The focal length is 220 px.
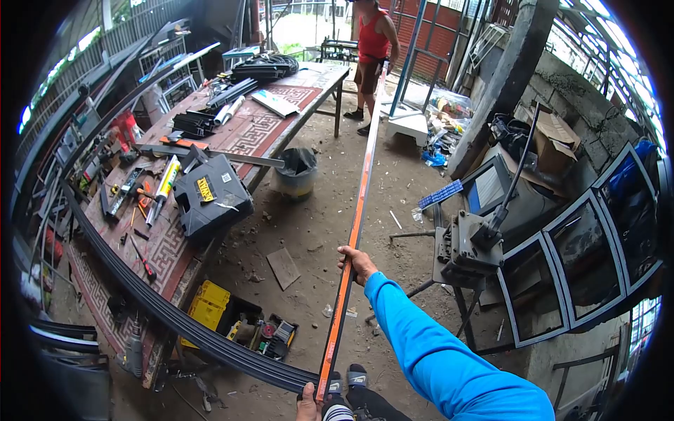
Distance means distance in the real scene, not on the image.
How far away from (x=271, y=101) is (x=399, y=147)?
4.728 ft

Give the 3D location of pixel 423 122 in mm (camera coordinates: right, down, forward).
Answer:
(929, -1012, 2182)

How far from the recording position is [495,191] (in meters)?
1.222

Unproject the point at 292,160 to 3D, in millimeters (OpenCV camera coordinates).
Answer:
(-359, -376, 1541)

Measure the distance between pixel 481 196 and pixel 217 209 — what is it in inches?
68.28

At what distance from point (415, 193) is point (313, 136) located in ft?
3.988

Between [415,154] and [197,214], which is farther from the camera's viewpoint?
[415,154]

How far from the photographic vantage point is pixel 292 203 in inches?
66.42

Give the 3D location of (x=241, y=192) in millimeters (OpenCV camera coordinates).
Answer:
(-340, -67, 677)

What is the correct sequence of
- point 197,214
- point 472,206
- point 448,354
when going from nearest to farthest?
point 448,354 → point 197,214 → point 472,206

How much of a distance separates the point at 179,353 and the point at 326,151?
78.47 inches

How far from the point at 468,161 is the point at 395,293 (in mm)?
1710

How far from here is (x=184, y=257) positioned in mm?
608

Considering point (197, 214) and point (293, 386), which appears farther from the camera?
point (197, 214)

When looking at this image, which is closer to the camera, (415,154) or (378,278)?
(378,278)

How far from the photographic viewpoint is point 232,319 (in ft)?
3.535

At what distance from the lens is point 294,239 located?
152.7 cm

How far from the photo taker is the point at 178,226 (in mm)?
669

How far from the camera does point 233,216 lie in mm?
665

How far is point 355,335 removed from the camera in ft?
3.814

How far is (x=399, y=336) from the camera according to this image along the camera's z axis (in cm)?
36.0

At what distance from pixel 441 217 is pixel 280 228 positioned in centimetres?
126.9

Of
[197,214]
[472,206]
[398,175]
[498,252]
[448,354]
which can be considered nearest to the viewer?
[448,354]
